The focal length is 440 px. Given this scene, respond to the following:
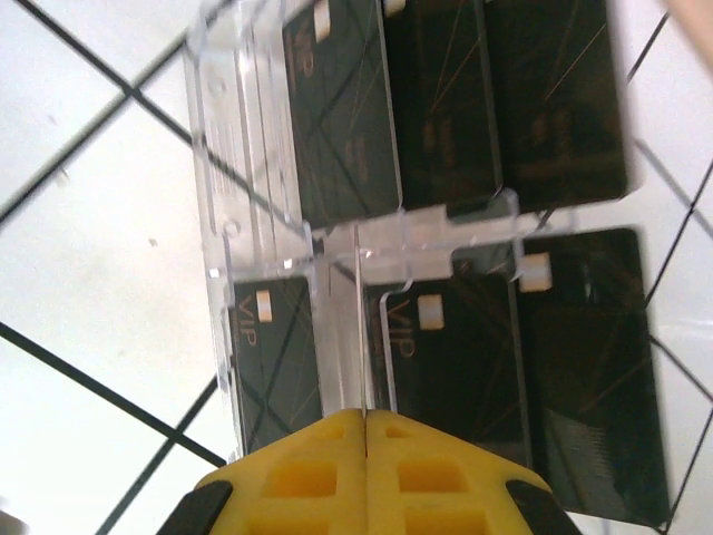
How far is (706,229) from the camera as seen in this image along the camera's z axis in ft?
1.05

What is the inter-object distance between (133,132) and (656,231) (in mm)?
322

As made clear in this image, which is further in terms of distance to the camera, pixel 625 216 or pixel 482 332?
pixel 625 216

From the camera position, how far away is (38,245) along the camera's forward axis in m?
0.16

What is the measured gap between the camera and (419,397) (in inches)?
5.84

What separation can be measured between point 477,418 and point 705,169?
31.3 cm

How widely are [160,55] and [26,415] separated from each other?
0.15 meters

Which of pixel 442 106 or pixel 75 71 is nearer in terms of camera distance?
pixel 442 106

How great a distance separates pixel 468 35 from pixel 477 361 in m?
0.10

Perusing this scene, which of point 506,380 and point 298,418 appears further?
point 298,418

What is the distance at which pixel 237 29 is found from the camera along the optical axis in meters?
0.20

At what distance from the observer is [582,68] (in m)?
0.13

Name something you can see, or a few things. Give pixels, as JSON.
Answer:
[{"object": "clear plastic rack", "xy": [250, 211]}]

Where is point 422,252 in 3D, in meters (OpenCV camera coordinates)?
(0.022, -0.007, 0.149)

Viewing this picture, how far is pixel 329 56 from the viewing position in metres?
0.15

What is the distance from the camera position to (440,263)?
145 millimetres

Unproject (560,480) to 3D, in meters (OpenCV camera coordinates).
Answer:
(0.062, 0.063, 0.132)

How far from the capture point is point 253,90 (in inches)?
7.71
